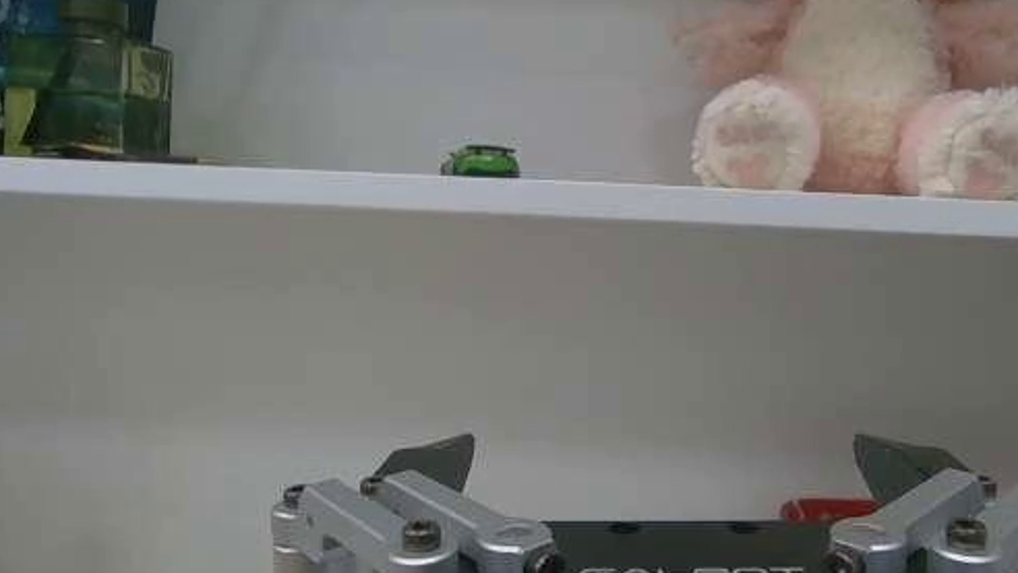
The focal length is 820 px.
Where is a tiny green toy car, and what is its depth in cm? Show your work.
Pixel: (481, 162)
Endpoints: (443, 161), (518, 161)
Size in pixels = 518 - 443 = 75 px
Actual size ≈ 4.5 cm
Distance from the camera = focal length · actual size / size in pixels = 820 · 4.5 / 75 = 49.2 cm
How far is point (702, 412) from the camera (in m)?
0.66
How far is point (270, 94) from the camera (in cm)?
65.6
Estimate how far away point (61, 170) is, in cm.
42.5
